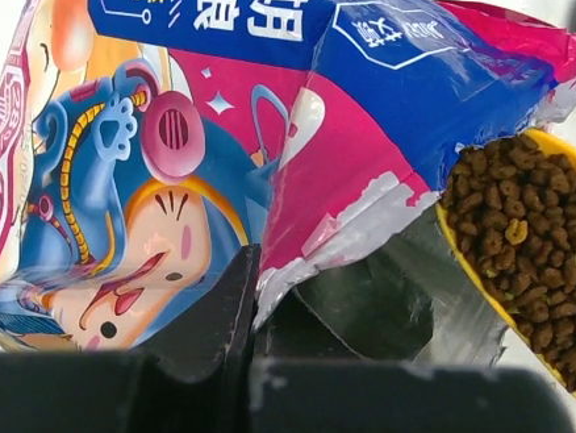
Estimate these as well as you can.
Input: Pick the farther one: the floppy bag located at (192,78) or the surface at (103,396).
(A) the floppy bag located at (192,78) (B) the surface at (103,396)
Output: (A) the floppy bag located at (192,78)
Input: I need to know: is the surface at (259,219) over 0.25 m from the camera?
(A) Yes (B) No
Output: (B) No
Input: What distance separates the surface at (366,37) from the camera?
(A) 0.126 m (B) 0.063 m (C) 0.177 m (D) 0.089 m
Output: (A) 0.126 m
Input: Estimate the distance between the camera and the surface at (251,40).
(A) 0.078 m (B) 0.148 m (C) 0.022 m (D) 0.041 m
Output: (B) 0.148 m
